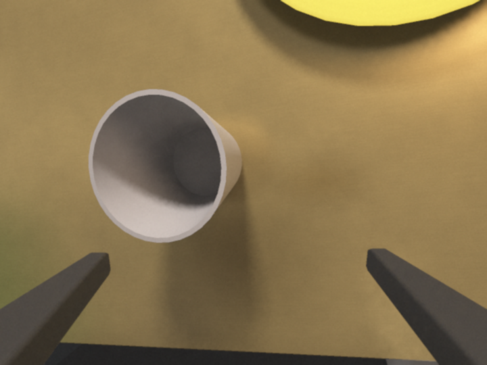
What would it take, sideways and vertically, for the arm to point at the cup in centimeters? Answer in a sentence. Shift 6.3 centimeters to the left and 0.0 centimeters up.
The gripper tips — how far from the surface at [161, 216] in centimeters? Answer in a sentence. The gap is 12.6 centimeters.
How far across, left or right, is the surface at [340, 157] from the jaws in centimeters? Tell me briefly. Maybe 7.9 centimeters to the right.
aim check on the surface at [333, 187], tolerance 4 centimeters
Write 1 for yes and 0 for no. 0
How far forward along the gripper's pointing direction does the cup sit relative to the gripper's fingertips in centimeters? Tell me briefly. Estimated 15.7 centimeters.
8 centimeters forward along the gripper axis — would that still leave it short of the surface at [333, 187]? Write 1 for yes and 0 for no. 1
Would the hand remain short of the surface at [340, 157] following a 10 centimeters forward move along its axis? Write 1 for yes and 0 for no. 1
